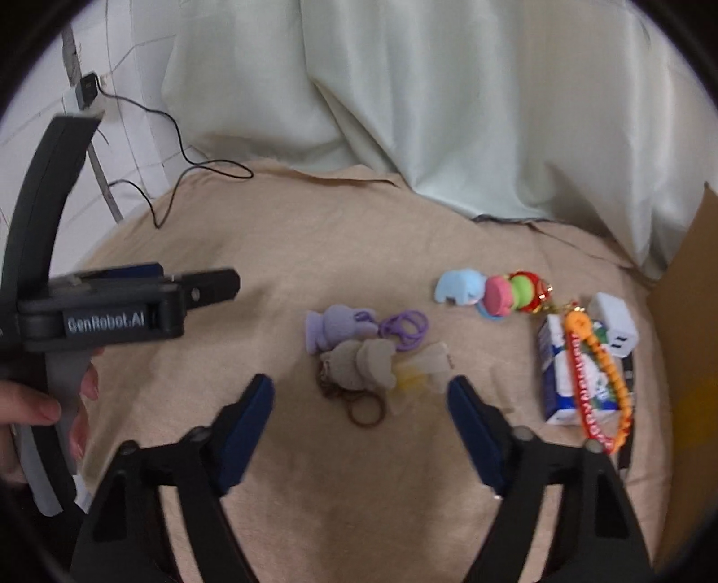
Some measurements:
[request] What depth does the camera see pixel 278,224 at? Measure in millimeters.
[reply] Looks like 285 mm.
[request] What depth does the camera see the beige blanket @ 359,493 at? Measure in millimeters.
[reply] Looks like 120 mm.
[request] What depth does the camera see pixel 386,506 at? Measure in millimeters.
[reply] Looks like 114 mm.
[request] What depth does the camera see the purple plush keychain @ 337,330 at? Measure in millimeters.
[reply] Looks like 169 mm.
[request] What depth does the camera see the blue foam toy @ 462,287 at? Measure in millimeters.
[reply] Looks like 180 mm.
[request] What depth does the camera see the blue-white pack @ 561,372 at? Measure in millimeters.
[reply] Looks like 130 mm.
